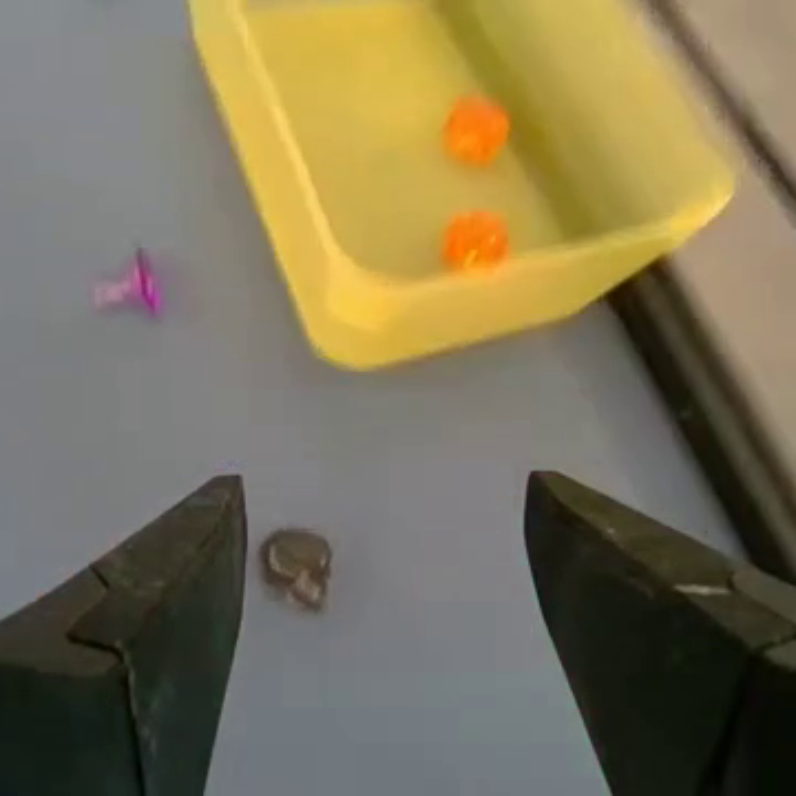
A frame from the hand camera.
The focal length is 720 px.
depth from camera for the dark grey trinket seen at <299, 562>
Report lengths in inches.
8.2 in
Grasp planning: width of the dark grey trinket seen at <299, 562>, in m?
0.020 m
